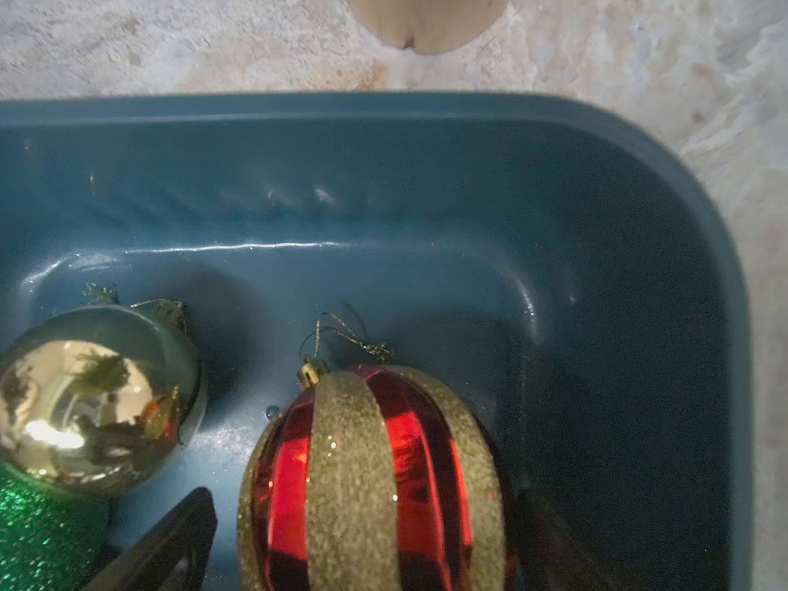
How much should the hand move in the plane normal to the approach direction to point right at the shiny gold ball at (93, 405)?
left 3.2 inches and up 0.8 inches
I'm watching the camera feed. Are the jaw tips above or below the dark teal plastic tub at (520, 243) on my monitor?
below
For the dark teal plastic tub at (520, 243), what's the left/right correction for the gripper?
right 2.3 inches
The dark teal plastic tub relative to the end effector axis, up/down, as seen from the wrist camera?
up 2.2 inches
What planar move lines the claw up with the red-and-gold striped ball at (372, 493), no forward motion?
right 0.1 inches and up 0.8 inches
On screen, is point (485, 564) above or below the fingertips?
below
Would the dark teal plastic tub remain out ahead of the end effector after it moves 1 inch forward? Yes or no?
yes
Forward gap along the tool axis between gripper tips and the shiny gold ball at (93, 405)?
about 0.5 inches
